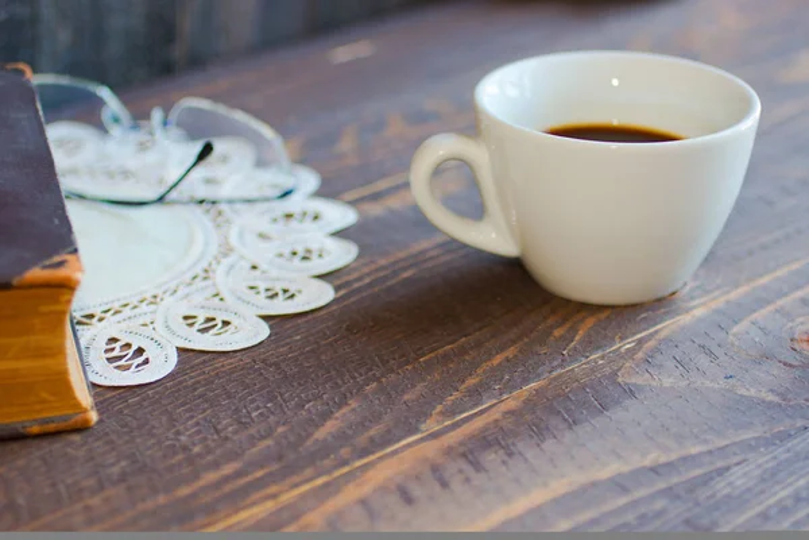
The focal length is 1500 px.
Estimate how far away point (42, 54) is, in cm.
66.5
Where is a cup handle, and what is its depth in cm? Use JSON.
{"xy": [483, 176], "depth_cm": 48.5}
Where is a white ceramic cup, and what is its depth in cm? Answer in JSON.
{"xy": [599, 184], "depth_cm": 45.3}
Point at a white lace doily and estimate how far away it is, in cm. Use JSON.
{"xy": [190, 242], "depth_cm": 51.4}
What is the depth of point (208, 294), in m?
0.48
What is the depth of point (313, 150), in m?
0.60
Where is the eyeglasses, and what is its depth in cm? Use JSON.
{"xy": [174, 131], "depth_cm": 60.2}
